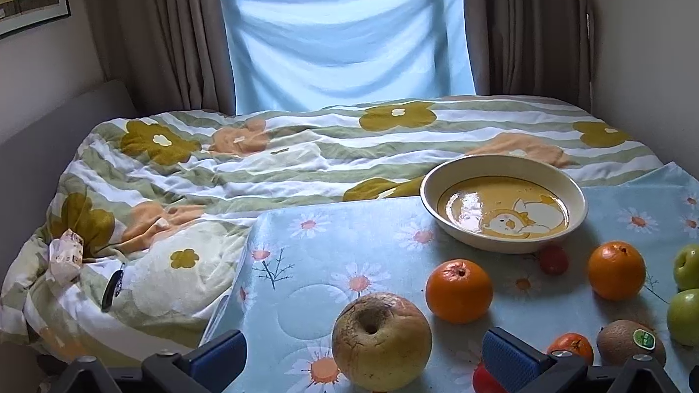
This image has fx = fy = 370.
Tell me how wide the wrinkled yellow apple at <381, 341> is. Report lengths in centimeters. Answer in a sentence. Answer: In reality, the wrinkled yellow apple at <381, 341> is 7.0 centimeters wide.
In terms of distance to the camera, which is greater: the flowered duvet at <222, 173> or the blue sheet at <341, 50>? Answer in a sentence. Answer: Measured from the camera, the farther of the flowered duvet at <222, 173> and the blue sheet at <341, 50> is the blue sheet.
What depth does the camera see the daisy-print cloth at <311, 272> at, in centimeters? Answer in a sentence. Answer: The camera is separated from the daisy-print cloth at <311, 272> by 39.1 centimeters.
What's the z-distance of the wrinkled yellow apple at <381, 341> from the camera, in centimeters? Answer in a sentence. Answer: Looking through the camera, the wrinkled yellow apple at <381, 341> is about 23.8 centimeters away.
